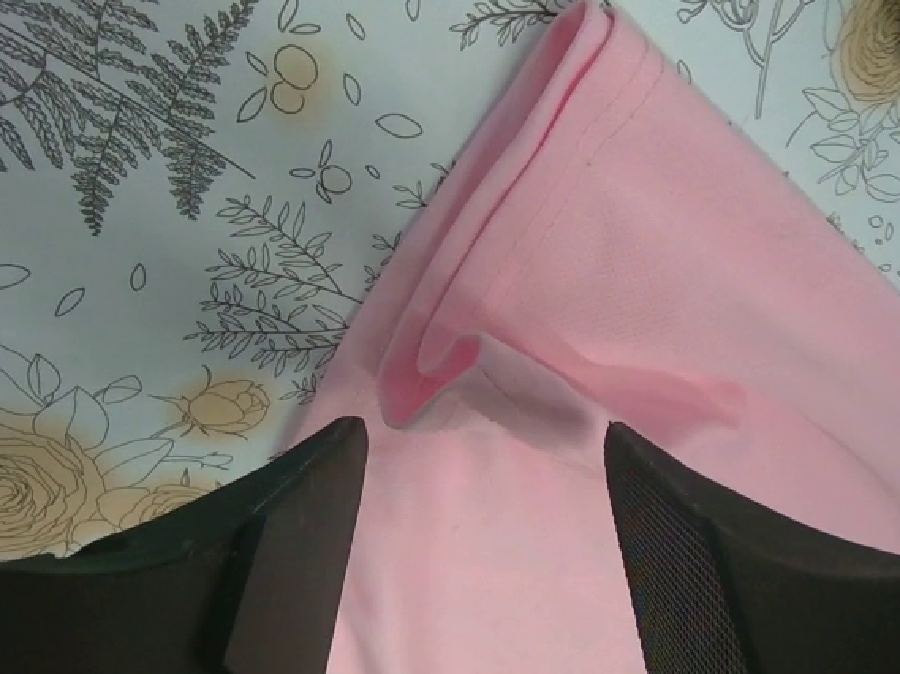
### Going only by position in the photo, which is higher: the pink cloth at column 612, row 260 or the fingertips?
The pink cloth at column 612, row 260 is higher in the photo.

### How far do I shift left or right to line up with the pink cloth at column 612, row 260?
3.6 cm right.

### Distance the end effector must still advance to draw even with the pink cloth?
About 4.8 cm along the axis.

